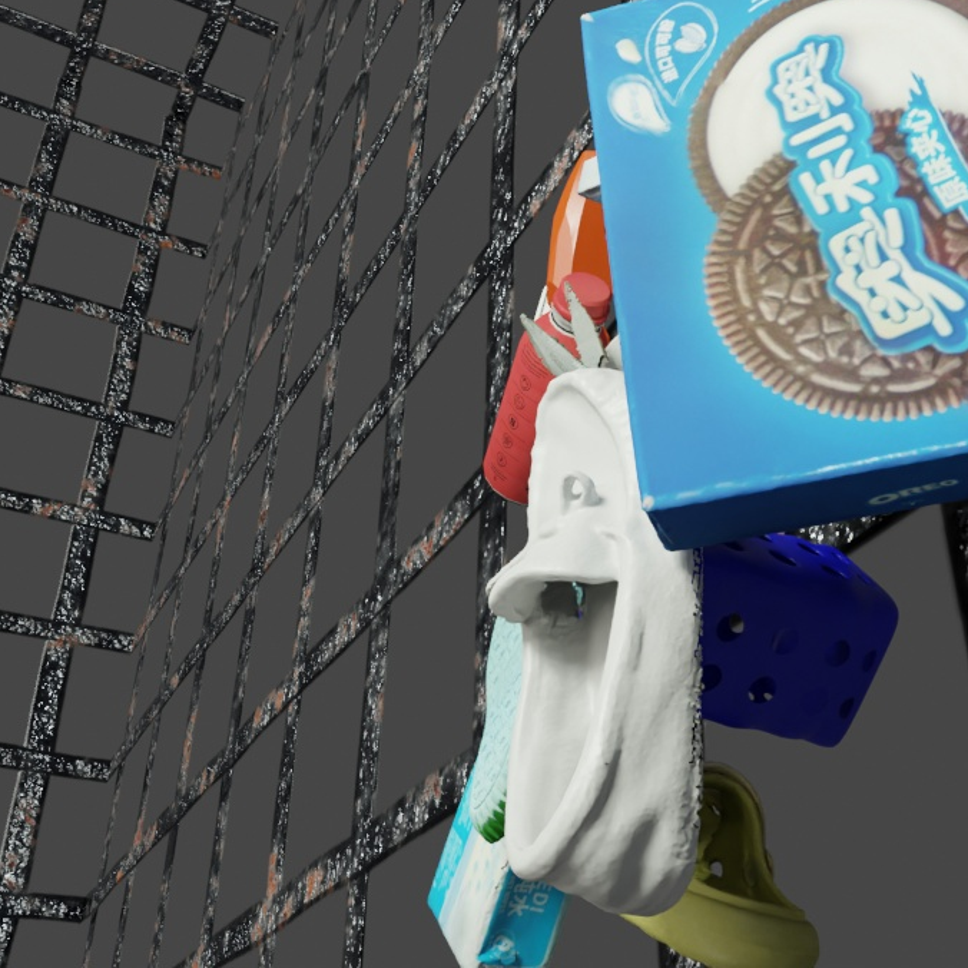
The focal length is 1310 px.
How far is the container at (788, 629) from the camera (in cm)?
61.0
